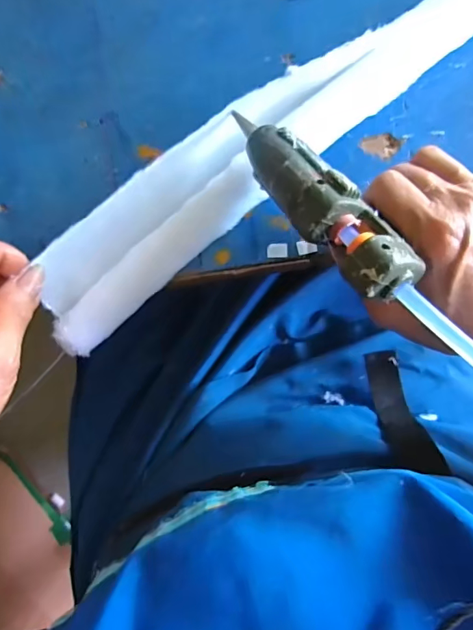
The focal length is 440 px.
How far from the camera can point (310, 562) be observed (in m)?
0.167

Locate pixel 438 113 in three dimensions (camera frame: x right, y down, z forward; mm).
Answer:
(127, -126, 283)

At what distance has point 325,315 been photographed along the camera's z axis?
1.203 ft

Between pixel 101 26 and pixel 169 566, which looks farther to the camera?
pixel 101 26

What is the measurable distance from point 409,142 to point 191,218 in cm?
14.5

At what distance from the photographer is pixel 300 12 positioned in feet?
0.919

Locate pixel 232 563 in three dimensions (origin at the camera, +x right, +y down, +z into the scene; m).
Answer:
(-0.002, 0.102, 0.173)

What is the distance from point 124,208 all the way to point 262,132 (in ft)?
0.284

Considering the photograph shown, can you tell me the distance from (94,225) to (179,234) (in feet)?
0.155

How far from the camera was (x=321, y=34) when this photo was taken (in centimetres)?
28.1

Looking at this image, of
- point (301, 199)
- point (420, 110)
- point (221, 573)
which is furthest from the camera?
point (420, 110)

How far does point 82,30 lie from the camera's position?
27.1 cm

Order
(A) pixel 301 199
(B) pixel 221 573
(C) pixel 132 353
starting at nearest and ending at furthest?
(B) pixel 221 573, (A) pixel 301 199, (C) pixel 132 353

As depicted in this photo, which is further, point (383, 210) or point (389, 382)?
point (389, 382)

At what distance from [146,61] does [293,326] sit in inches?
8.25

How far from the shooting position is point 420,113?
11.11 inches

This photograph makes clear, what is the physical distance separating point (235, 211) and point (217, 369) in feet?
0.437

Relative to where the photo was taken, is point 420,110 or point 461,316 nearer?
point 461,316

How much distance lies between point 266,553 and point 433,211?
0.164 m

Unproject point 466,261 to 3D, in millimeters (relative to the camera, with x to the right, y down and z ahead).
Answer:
(105, -24, 201)

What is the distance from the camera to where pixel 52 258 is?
249mm

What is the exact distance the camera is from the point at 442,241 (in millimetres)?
196

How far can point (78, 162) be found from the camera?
0.268 meters
